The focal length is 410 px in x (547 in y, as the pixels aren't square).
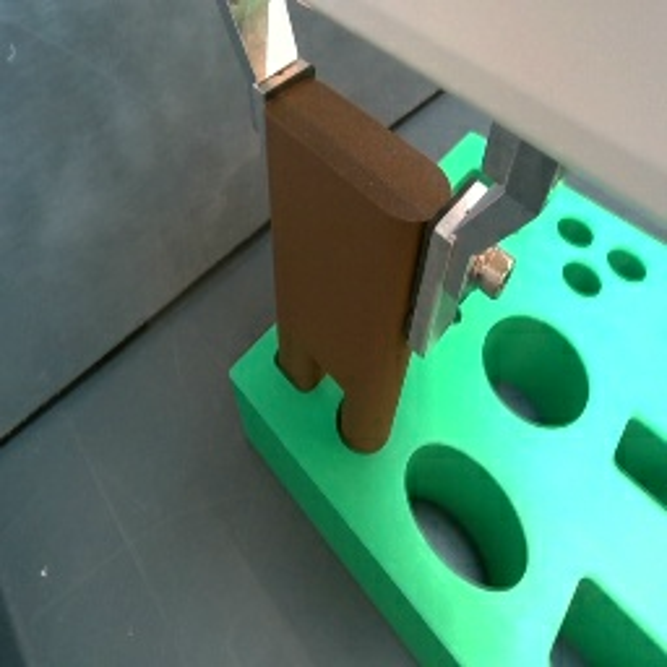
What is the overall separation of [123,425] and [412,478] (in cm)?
17.7

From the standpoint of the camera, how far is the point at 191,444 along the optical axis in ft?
0.810

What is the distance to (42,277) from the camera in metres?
0.248

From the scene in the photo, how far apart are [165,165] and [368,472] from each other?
8.38 inches

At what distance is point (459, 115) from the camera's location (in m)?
0.418

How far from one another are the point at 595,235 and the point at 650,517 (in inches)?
5.37

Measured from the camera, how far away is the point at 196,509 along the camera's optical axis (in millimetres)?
228

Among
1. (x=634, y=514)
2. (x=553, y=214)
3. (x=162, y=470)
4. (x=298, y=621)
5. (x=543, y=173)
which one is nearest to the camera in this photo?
(x=543, y=173)

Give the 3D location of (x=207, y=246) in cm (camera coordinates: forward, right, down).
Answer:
(31.2, -9.1, -5.2)

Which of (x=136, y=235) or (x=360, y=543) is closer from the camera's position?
(x=360, y=543)

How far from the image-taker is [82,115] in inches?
9.75

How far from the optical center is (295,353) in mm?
197

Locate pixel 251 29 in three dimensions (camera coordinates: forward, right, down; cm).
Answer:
(13.4, -2.4, -7.6)

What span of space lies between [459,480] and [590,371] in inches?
3.14

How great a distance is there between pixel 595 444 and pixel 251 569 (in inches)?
6.86

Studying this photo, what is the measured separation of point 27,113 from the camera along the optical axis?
0.231 m

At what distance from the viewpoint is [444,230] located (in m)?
0.111

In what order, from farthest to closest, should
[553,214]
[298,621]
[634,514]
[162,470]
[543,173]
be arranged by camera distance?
[553,214] > [162,470] > [298,621] > [634,514] > [543,173]

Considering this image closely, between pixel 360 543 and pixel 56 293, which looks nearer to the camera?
pixel 360 543

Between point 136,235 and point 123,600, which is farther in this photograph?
point 136,235

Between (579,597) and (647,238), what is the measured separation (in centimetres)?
17.7

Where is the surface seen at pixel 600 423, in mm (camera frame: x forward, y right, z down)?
(192, 131, 31)

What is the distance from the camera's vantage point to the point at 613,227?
10.07 inches
